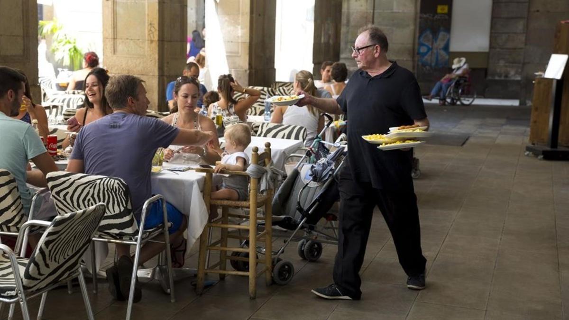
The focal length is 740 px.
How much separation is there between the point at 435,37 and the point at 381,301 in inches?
807

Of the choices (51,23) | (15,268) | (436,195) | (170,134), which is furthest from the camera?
(51,23)

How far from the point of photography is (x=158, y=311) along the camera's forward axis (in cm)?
439

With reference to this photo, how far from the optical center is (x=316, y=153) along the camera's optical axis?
18.1 feet

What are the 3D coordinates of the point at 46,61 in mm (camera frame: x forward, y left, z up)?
(13648, 4384, 1806)

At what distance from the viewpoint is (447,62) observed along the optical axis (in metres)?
24.1

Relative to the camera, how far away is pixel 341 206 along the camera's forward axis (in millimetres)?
4703

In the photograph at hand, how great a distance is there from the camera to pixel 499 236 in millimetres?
6379

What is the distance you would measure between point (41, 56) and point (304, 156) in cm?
1015

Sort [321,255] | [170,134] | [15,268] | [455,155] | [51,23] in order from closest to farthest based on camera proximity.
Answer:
[15,268] < [170,134] < [321,255] < [455,155] < [51,23]

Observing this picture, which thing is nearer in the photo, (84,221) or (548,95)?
(84,221)

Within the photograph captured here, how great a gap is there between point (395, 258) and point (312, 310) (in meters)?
1.33

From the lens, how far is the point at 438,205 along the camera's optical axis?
7.58 m

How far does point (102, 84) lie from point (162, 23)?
12.3 ft

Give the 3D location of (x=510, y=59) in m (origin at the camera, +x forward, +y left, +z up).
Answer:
(23.11, -7.05, 3.15)

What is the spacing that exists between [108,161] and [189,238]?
73 cm

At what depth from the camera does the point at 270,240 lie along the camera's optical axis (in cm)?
482

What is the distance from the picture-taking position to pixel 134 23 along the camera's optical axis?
9305 millimetres

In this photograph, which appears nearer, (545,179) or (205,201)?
(205,201)

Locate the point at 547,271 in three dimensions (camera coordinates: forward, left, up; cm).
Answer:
(543, -193, -82)

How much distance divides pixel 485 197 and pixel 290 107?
7.80ft

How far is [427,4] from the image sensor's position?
24.0 meters
